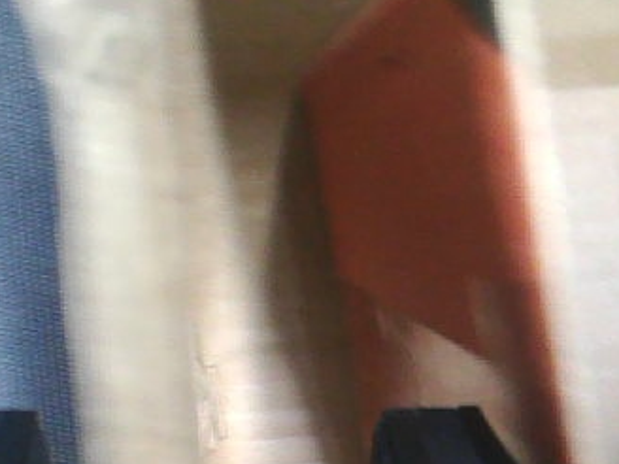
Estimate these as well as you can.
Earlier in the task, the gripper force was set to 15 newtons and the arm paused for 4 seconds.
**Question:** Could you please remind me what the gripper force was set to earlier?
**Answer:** The gripper force was set to 15 newtons.

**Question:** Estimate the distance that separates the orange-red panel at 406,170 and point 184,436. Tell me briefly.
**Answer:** Close to 61 millimetres.

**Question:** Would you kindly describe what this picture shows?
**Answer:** It is a blurry close-up of an orange-red panel beside pale, cream-coloured surfaces, with a blue textured surface on the left and dark gripper tips at the bottom.

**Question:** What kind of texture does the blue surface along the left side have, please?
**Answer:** A fine, woven-looking texture

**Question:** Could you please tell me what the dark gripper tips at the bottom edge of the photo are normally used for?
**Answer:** They are normally used for grasping and holding objects.

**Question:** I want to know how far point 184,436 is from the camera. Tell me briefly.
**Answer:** About 126 millimetres.

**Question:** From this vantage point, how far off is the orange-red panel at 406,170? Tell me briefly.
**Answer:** 160 millimetres.

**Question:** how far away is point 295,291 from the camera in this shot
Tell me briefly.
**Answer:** Point 295,291 sits about 267 millimetres away.

